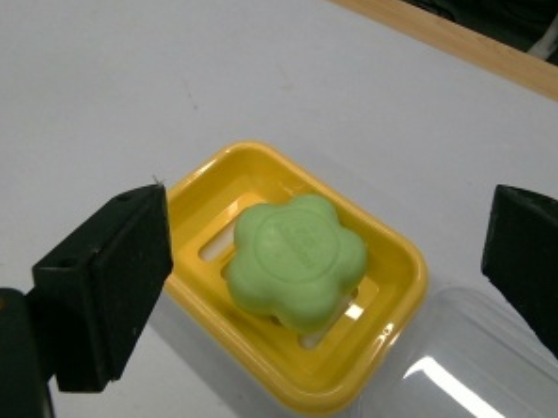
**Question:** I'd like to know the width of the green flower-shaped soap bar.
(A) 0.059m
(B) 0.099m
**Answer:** A

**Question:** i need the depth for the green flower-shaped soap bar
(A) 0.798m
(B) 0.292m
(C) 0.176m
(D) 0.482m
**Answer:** C

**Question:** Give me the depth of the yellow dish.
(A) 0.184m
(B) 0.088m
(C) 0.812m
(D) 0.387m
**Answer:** A

